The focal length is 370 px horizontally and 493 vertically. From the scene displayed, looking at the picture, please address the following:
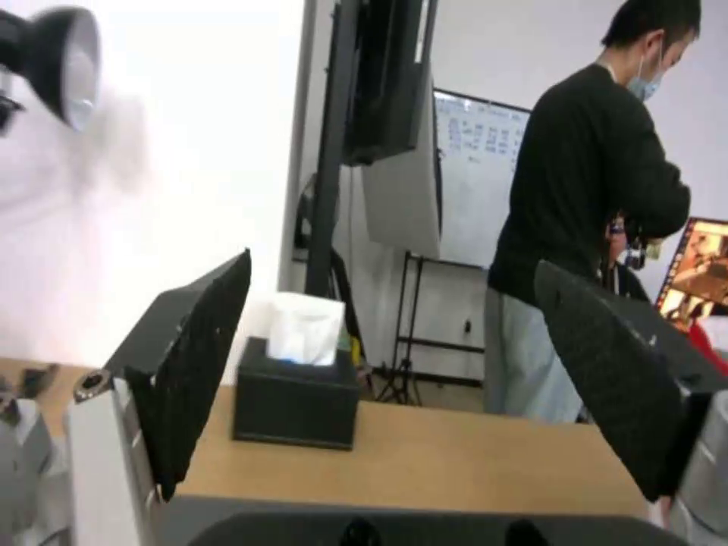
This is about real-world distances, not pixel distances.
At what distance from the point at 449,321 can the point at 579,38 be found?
6.245 feet

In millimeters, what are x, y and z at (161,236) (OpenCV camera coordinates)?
(-374, -53, 683)

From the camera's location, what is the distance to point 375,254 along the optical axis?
2878 millimetres

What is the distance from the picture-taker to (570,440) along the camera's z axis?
30.18 inches

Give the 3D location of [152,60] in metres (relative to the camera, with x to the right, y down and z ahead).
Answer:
(-0.371, -0.286, 0.649)

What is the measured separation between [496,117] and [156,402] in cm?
278.8

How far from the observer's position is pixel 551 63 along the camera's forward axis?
277.6 cm

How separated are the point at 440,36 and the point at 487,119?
579 mm

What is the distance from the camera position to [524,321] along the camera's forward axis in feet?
3.966

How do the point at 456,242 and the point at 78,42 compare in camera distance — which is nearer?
the point at 78,42

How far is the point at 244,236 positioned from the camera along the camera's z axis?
703mm

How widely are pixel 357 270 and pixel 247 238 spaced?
2172 millimetres

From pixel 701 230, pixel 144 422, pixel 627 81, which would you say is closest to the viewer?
pixel 144 422

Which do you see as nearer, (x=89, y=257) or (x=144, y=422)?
(x=144, y=422)

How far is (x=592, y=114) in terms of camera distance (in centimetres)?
107.5

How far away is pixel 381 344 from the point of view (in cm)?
295.2

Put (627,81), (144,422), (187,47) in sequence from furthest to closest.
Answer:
(627,81) > (187,47) > (144,422)

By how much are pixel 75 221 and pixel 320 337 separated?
47.1cm

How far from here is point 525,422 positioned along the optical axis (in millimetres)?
804

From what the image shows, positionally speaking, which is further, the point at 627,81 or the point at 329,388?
the point at 627,81

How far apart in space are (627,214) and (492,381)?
2.063 feet

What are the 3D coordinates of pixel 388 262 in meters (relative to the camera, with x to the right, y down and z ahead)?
(0.209, -0.072, 2.900)

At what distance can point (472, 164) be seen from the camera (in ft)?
8.464
